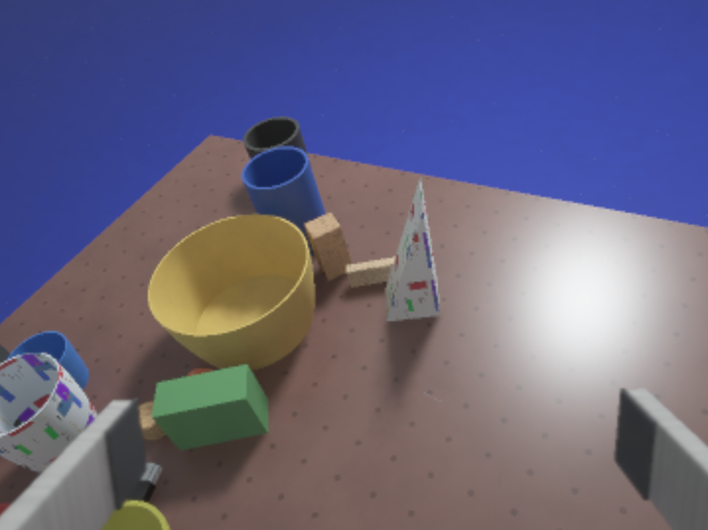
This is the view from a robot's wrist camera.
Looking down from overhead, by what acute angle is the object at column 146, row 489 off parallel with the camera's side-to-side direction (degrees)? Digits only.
75

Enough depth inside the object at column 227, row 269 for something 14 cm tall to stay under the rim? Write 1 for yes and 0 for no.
0

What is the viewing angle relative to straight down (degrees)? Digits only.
46

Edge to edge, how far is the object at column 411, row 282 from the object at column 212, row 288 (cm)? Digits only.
7

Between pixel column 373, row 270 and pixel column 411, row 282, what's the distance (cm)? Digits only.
7

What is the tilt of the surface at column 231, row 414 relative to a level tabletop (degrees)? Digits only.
90

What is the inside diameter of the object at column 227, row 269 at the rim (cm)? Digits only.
15

